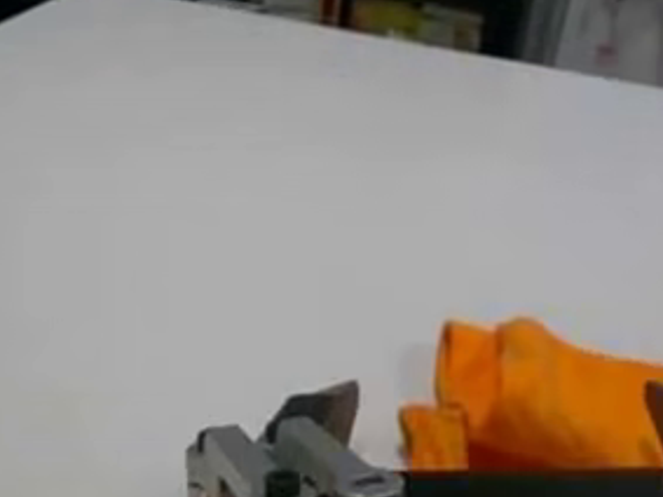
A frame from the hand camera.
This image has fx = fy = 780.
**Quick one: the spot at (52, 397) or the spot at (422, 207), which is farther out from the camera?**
spot at (422, 207)

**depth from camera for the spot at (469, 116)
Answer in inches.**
19.5

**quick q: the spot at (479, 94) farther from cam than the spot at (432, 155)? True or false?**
True.

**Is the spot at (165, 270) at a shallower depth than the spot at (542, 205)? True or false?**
True.

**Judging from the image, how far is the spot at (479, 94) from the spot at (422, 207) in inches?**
7.3

